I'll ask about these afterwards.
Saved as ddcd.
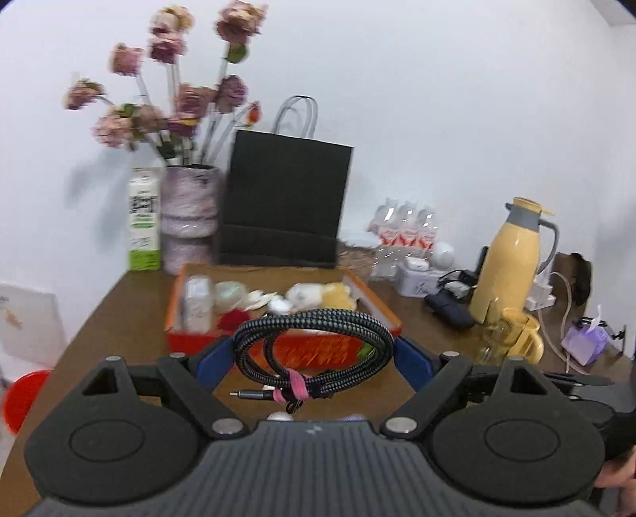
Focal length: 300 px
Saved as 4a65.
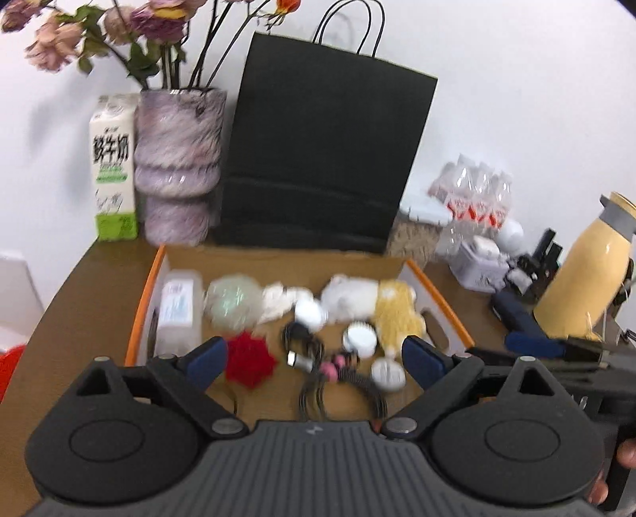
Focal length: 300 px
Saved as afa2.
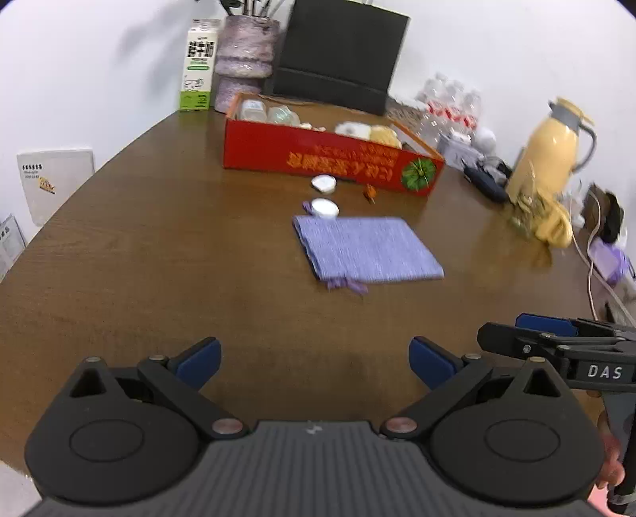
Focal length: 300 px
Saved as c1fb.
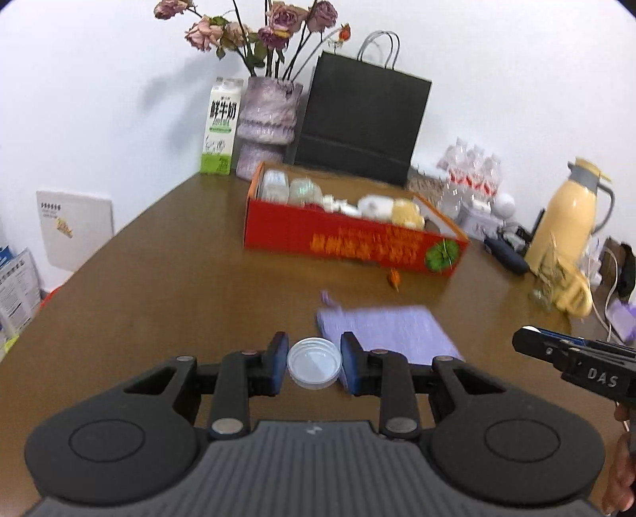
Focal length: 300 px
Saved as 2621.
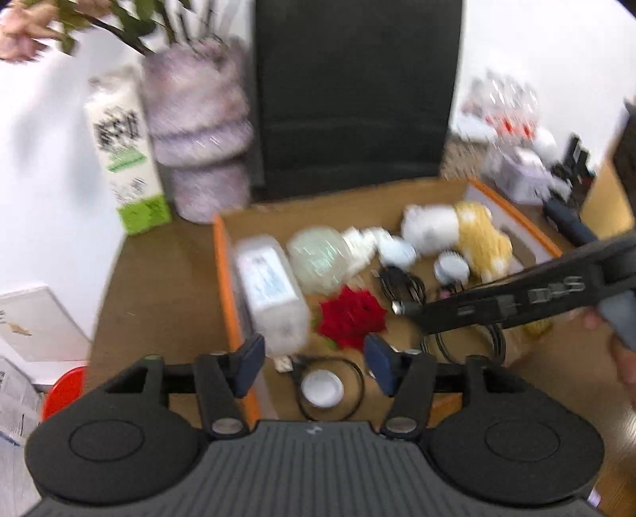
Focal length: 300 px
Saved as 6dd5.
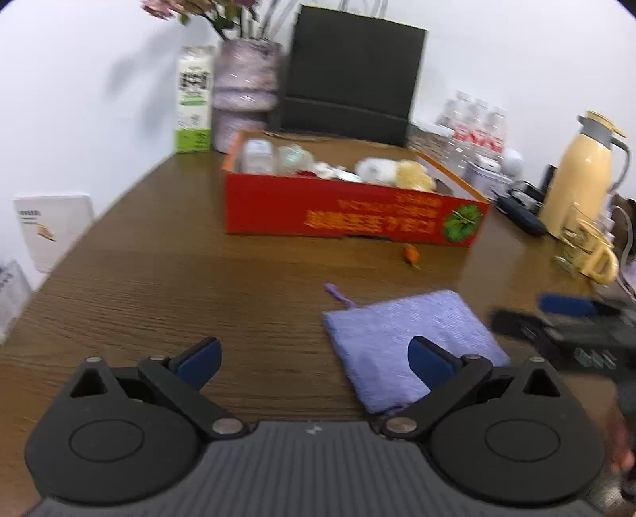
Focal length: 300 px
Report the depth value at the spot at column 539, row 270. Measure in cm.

35.8

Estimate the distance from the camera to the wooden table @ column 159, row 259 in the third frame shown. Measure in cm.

22.7

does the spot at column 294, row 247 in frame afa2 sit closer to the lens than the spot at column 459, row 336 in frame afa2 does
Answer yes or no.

No.

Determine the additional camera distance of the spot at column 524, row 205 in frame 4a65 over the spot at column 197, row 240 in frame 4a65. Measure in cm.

14.4

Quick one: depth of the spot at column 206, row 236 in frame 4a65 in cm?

45.6

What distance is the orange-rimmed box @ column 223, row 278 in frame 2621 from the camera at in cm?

21.3

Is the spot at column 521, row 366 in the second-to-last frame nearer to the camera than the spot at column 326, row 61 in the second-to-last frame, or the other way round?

spot at column 521, row 366 in the second-to-last frame

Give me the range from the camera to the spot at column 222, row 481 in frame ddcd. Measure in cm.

4.1

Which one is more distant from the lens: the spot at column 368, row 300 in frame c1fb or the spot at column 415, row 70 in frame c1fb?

spot at column 415, row 70 in frame c1fb

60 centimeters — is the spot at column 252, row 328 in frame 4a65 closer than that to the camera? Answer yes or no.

Yes.

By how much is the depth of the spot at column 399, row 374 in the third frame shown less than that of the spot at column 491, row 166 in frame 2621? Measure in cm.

29.8

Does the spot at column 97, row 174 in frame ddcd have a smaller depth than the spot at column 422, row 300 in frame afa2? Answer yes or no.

No.

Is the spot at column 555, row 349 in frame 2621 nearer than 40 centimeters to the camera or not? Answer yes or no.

Yes.

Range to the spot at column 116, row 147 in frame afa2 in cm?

70.2

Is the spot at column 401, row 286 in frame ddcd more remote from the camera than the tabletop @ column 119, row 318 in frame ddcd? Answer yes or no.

Yes.

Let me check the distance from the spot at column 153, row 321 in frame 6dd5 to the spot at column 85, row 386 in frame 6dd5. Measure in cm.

14.2

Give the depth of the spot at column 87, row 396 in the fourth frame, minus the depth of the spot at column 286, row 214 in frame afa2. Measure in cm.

-16.1

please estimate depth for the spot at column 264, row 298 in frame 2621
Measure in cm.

21.0

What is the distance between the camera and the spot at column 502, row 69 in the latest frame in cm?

52.0

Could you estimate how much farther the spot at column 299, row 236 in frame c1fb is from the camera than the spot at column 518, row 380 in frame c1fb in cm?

11.3

